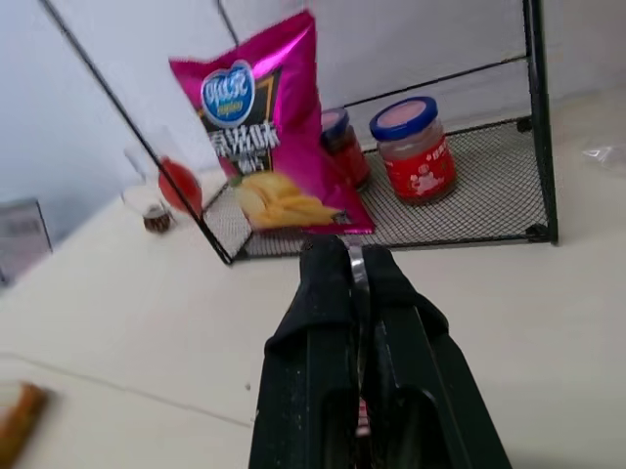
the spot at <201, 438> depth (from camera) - 25.7 cm
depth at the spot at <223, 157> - 34.1 cm
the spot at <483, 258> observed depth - 28.5 cm
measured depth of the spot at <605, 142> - 32.0 cm
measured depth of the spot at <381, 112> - 35.5 cm
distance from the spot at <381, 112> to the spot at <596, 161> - 18.1 cm
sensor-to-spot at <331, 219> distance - 34.6 cm
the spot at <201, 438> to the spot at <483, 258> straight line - 23.5 cm
